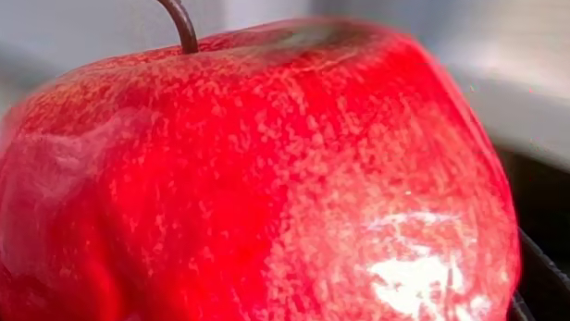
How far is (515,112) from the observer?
12.76 inches

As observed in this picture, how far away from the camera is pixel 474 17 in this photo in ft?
1.127

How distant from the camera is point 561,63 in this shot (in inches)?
12.86

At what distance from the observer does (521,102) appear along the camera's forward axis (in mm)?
320

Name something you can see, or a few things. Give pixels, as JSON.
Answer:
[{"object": "apple", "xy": [249, 264]}]

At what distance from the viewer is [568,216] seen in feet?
3.804

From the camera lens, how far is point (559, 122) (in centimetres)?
31.8
